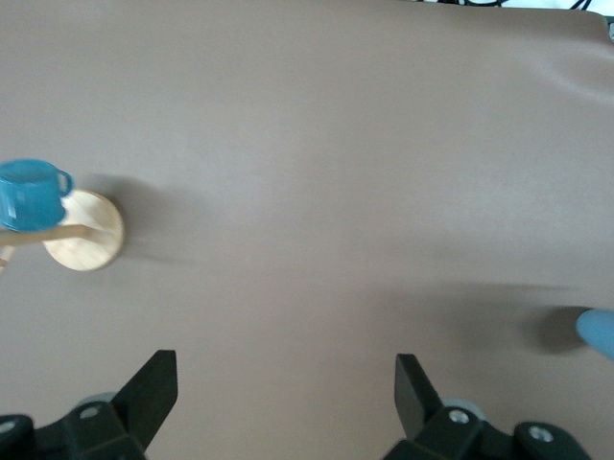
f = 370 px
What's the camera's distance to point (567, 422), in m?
0.598m.
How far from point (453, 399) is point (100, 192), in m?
0.664m.
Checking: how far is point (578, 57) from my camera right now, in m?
0.556m.
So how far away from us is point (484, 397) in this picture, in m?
0.599m.
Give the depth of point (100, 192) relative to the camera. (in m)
0.597m.
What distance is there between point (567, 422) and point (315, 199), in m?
0.544m.
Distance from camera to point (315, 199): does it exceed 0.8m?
No.
